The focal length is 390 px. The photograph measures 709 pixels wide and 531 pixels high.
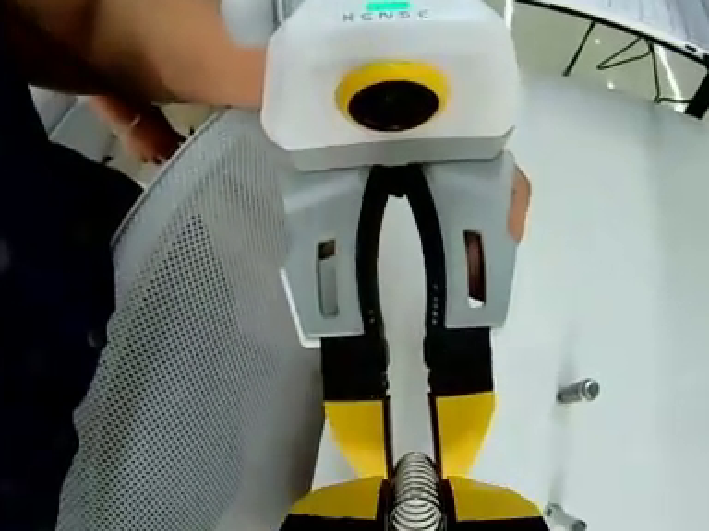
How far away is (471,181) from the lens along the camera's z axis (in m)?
0.130

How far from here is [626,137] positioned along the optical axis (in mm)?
368

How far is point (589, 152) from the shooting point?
14.37 inches

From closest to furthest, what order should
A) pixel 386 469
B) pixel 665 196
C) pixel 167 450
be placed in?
1. pixel 386 469
2. pixel 167 450
3. pixel 665 196

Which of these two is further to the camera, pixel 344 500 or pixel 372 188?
pixel 372 188

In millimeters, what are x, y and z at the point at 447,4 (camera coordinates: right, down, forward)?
(18, -59, 72)

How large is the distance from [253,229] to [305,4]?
0.693 feet

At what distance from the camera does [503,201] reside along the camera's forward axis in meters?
0.130

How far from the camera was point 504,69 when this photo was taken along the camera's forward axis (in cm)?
8.2

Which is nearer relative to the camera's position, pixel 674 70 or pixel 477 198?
pixel 477 198

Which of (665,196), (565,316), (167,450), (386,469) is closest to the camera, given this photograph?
(386,469)

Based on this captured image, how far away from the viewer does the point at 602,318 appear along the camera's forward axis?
0.287 metres

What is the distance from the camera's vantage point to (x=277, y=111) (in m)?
0.099

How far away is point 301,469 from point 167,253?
0.661 ft

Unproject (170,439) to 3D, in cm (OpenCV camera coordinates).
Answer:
(-12.7, 11.1, 22.2)

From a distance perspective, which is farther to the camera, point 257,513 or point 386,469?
point 257,513

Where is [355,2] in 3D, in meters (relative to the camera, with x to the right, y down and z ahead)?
(-0.002, -0.060, 0.074)

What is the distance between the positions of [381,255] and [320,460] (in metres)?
0.183

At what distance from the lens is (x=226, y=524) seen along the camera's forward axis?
9.39 inches

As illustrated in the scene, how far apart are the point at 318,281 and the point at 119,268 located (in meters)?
0.141

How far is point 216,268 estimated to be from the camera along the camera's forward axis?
25.5cm

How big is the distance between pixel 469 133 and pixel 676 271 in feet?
1.106

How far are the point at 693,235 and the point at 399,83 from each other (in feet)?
1.353
